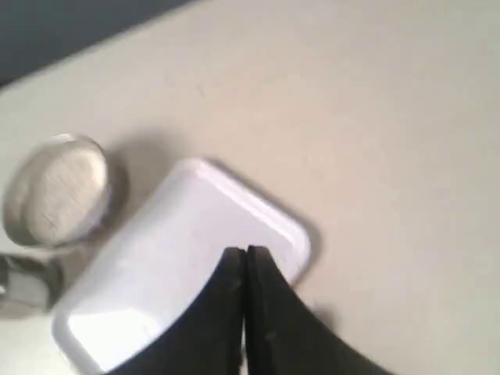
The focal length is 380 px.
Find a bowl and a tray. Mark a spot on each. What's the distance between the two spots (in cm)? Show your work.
Bowl: at (57, 191), depth ≈ 47.5 cm
Tray: at (176, 251), depth ≈ 43.5 cm
Offset in the image plane ≈ 16.6 cm
Depth offset = 47.5 - 43.5 = 4.0 cm
Straight-line distance = sqrt(offset in the image plane^2 + depth offset^2) = sqrt(16.6^2 + 4.0^2) = 17.1 cm
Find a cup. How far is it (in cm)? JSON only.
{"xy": [28, 282], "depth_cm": 40.9}
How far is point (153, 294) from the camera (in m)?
0.42
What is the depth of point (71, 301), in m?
0.45
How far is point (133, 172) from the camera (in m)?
0.51
